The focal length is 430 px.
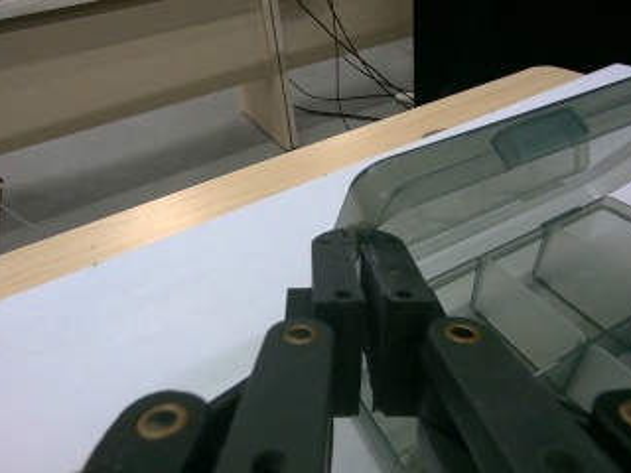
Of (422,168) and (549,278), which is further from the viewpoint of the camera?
(549,278)

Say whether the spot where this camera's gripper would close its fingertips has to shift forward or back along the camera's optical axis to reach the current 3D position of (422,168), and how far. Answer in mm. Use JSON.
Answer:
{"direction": "back", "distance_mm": 20}

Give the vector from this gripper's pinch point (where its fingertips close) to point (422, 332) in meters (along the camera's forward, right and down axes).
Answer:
(-0.036, 0.008, 0.011)

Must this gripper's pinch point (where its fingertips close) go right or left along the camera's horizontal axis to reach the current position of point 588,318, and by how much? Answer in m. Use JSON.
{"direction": "right", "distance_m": 0.140}

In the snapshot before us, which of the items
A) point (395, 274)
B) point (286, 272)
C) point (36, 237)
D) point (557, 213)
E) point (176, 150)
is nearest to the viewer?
point (395, 274)

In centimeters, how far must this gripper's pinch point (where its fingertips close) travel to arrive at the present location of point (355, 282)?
2.9

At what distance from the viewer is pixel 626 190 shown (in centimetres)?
32.2

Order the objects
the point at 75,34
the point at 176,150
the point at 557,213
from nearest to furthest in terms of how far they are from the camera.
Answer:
the point at 557,213
the point at 75,34
the point at 176,150

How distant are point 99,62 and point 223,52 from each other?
0.401 meters

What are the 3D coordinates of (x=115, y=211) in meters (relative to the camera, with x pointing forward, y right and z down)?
(1.595, -0.747, -0.092)

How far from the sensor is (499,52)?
47.54 inches

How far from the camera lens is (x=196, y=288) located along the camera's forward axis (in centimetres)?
28.9

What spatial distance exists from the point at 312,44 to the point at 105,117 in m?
0.780

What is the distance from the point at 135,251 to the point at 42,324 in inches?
3.10

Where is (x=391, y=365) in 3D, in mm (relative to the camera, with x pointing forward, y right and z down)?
(78, 14, 23)

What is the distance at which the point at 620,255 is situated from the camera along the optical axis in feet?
0.797

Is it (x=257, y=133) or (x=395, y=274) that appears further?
(x=257, y=133)

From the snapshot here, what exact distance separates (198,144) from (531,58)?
140.3cm

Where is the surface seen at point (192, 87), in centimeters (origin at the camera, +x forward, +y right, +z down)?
(150.8, -43.5, -52.7)

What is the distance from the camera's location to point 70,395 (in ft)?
0.767

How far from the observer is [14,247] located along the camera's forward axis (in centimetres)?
148.0

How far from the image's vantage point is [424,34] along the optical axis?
4.179 ft

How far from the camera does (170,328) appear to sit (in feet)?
0.868

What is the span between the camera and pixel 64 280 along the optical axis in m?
0.309

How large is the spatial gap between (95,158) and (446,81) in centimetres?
157.4

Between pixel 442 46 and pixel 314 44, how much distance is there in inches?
20.65
